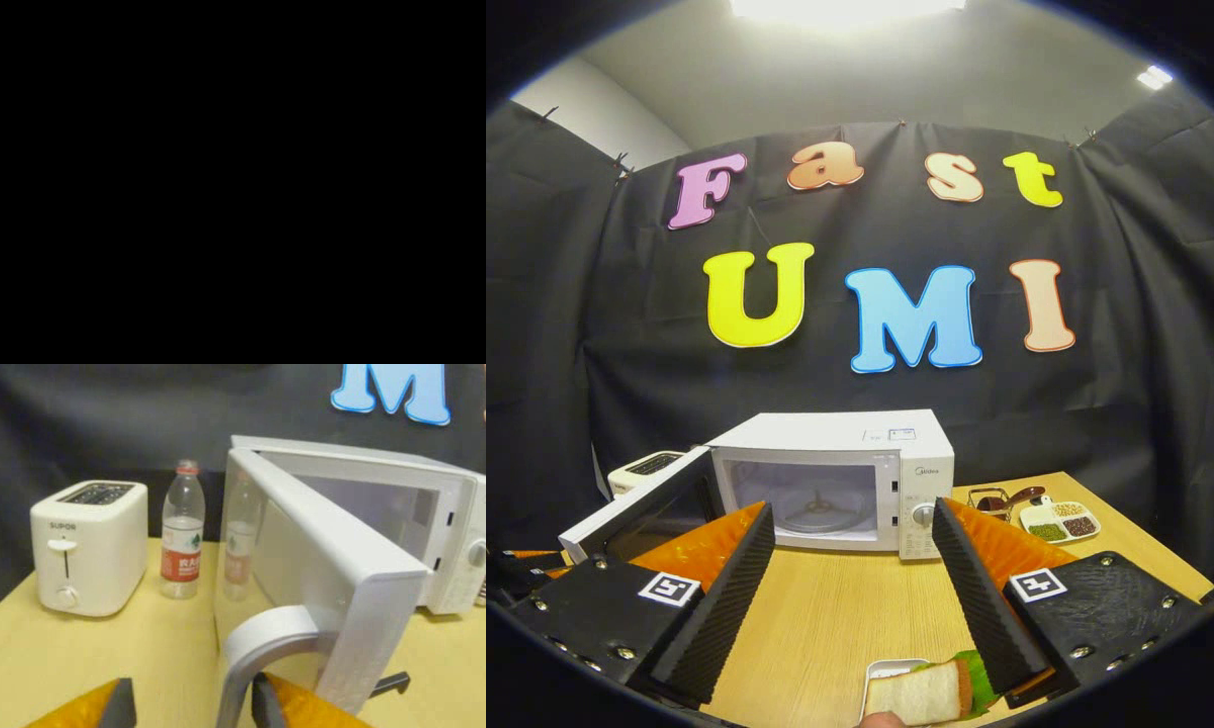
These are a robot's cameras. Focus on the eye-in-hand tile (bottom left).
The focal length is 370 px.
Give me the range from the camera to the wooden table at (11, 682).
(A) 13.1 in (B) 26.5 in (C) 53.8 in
A

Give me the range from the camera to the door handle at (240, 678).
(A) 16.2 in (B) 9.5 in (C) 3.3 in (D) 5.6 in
D

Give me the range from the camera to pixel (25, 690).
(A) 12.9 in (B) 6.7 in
A

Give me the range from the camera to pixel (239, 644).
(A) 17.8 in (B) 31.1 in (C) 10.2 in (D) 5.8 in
D

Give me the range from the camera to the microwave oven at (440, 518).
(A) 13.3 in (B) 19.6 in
B

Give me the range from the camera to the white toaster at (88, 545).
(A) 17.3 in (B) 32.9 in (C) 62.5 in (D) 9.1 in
A

